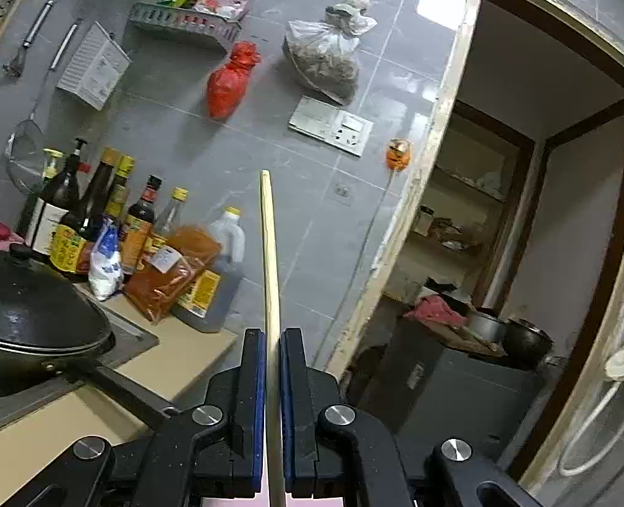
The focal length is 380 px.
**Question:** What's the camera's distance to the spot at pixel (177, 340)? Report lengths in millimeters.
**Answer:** Somewhere near 635 millimeters.

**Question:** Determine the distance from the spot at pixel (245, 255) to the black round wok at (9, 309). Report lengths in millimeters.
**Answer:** roughly 530 millimeters

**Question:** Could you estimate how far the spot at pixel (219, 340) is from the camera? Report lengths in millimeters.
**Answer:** 733 millimeters or so.

